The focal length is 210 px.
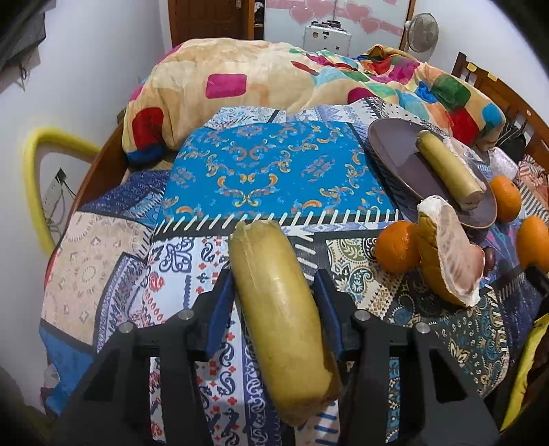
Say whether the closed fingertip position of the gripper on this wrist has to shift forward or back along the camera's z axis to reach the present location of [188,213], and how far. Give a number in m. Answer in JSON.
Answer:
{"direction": "forward", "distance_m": 0.028}

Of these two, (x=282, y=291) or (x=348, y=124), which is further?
(x=348, y=124)

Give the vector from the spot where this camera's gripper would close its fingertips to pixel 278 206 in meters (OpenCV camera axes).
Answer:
(0.003, -0.046, 0.033)

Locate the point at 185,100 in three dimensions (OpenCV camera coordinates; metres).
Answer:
(-0.208, -0.281, 0.399)

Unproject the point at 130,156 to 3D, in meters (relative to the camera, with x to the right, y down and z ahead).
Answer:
(-0.361, -0.162, 0.421)

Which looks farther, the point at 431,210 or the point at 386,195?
the point at 386,195

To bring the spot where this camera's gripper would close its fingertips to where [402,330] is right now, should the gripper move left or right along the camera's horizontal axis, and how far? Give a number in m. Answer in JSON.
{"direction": "right", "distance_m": 0.052}

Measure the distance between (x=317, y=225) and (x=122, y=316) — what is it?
0.768ft

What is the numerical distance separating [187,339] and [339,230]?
12.4 cm

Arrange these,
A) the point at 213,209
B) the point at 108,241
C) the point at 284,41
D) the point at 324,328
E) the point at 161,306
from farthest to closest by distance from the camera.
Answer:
the point at 284,41
the point at 108,241
the point at 213,209
the point at 161,306
the point at 324,328

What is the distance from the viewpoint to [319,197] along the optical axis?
0.169 meters

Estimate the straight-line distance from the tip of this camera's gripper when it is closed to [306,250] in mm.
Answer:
28

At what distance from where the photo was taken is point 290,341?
0.269 feet

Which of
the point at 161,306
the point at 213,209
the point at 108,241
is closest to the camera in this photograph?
the point at 161,306

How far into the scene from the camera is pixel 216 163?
19.3 centimetres

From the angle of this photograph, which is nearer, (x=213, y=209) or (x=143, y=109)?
(x=213, y=209)

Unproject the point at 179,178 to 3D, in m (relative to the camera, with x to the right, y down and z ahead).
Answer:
(-0.091, -0.041, 0.184)

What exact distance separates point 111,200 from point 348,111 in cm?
47.9

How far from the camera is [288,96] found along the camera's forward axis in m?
0.387

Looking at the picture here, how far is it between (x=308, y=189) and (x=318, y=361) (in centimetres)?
13.2

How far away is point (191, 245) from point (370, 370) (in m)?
0.131

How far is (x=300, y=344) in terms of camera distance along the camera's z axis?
8.1 centimetres

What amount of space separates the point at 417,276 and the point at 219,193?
171mm

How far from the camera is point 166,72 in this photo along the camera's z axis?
1.304 ft

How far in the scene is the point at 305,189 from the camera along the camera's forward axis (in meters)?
0.174

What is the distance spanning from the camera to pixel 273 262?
0.101m

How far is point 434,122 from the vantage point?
16.59 inches
